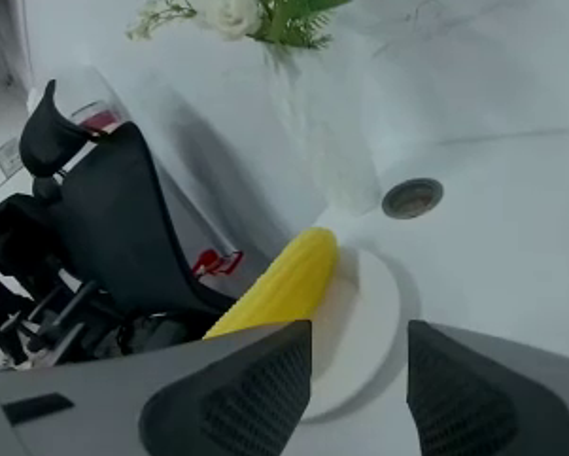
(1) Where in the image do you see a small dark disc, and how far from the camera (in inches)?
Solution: [409, 199], 11.3 inches
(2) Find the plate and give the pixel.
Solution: [365, 296]
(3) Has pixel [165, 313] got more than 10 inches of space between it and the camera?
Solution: yes
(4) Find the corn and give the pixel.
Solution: [273, 288]
